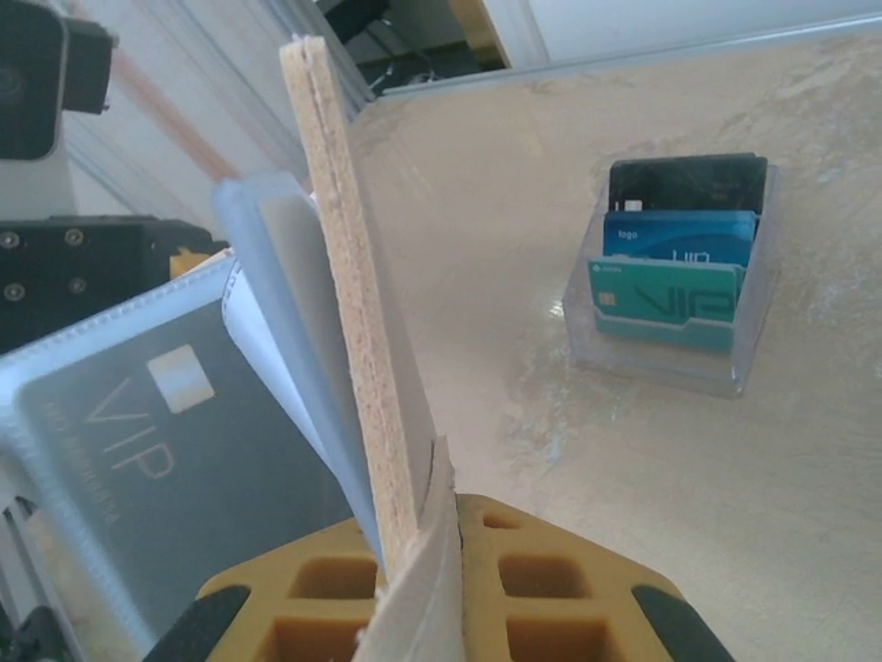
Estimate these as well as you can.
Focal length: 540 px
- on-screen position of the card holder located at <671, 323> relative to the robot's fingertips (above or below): above
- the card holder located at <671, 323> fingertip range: 27.7 cm
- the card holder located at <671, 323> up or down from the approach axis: down
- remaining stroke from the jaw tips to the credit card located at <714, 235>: 23.2 cm
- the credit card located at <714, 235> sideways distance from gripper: right by 15.4 cm
